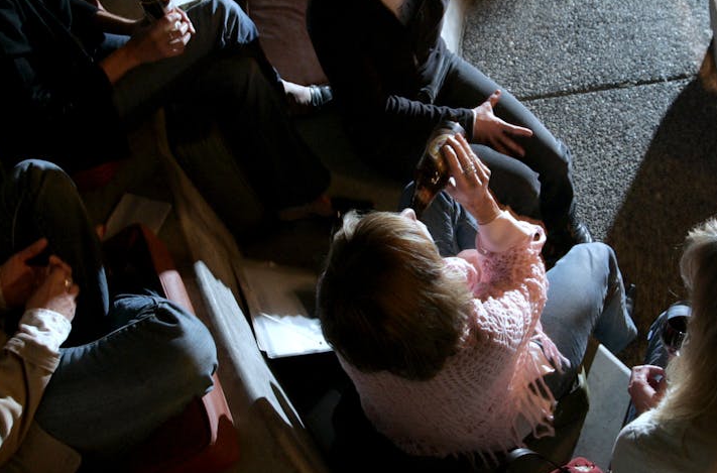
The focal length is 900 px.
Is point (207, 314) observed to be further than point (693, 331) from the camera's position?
Yes

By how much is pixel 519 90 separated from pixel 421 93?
92cm

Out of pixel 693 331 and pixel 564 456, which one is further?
pixel 564 456

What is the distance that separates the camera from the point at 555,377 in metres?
2.37

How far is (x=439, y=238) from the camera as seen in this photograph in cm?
264

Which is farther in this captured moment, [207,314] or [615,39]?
[615,39]

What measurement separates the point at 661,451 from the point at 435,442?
61 cm

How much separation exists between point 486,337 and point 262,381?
2.39 ft

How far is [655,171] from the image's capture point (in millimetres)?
3438

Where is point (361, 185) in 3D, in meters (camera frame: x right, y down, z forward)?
(0.01, -0.18, 3.11)

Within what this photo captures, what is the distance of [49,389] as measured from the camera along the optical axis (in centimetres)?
208

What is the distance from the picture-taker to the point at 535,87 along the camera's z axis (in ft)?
12.5

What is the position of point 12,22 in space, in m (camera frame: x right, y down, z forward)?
(-0.89, -0.55, 2.38)

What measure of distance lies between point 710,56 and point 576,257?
159cm

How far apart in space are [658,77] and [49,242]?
101 inches

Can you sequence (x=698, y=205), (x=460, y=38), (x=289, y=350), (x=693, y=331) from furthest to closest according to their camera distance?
(x=460, y=38) → (x=698, y=205) → (x=289, y=350) → (x=693, y=331)

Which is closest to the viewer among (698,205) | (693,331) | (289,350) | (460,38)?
(693,331)

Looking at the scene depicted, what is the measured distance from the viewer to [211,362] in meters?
2.20

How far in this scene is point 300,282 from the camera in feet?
9.58

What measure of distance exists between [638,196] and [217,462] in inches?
77.7

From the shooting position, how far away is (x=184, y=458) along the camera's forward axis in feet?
6.96

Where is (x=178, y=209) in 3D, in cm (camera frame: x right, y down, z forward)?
(-54, -8, 274)

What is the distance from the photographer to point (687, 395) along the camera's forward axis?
1697 mm
